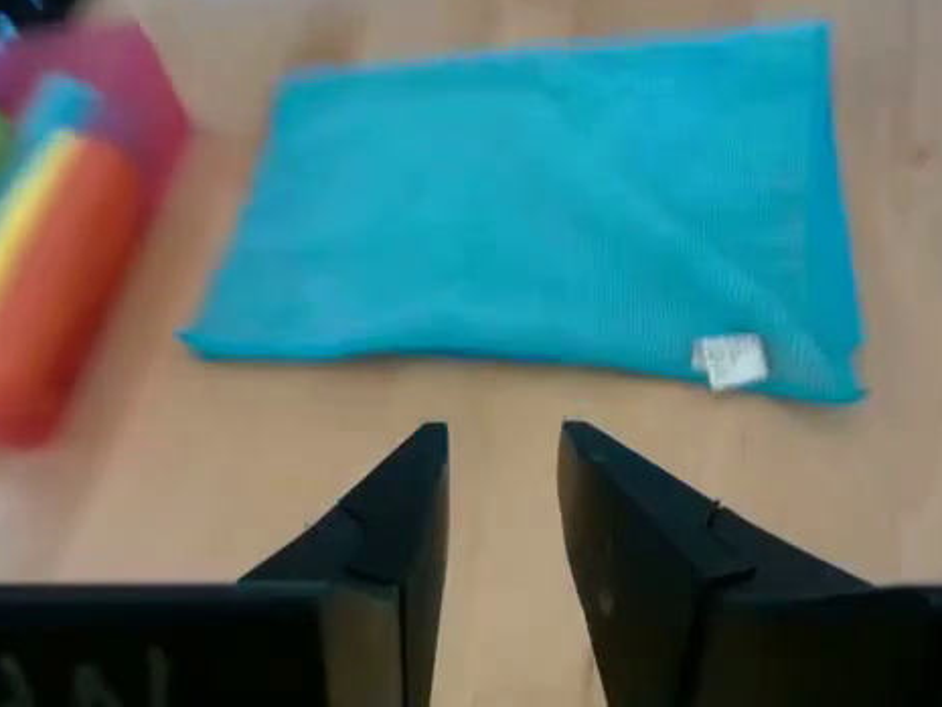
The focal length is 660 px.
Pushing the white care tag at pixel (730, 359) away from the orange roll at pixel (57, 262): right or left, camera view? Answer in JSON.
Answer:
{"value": "right"}
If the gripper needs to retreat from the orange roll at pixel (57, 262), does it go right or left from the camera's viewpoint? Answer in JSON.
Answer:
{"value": "right"}
